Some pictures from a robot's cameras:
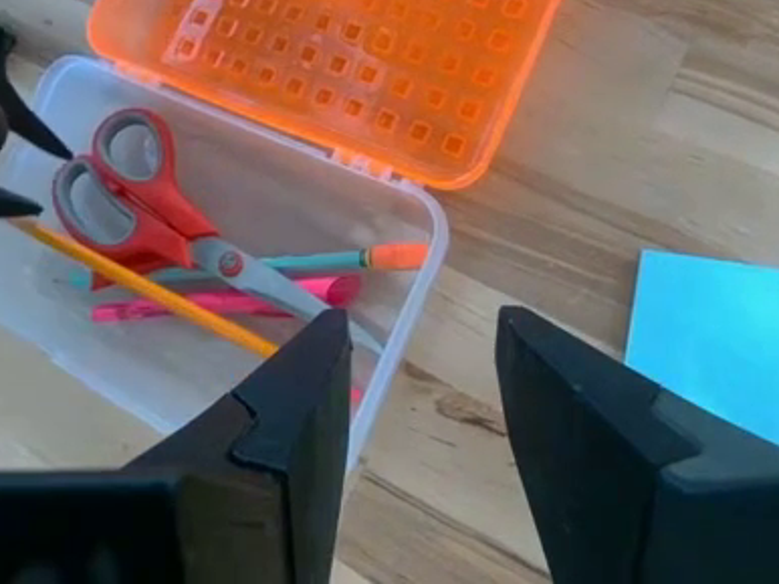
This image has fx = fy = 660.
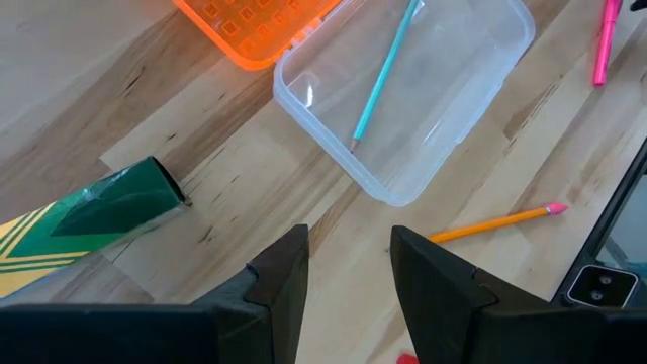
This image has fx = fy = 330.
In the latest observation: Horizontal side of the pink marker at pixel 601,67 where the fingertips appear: left
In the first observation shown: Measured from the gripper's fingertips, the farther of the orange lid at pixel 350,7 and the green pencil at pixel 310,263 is the orange lid.
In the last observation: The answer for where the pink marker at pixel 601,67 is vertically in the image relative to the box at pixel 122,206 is up.
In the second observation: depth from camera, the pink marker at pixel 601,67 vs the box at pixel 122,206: farther
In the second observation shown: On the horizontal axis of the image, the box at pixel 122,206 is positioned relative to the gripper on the left.
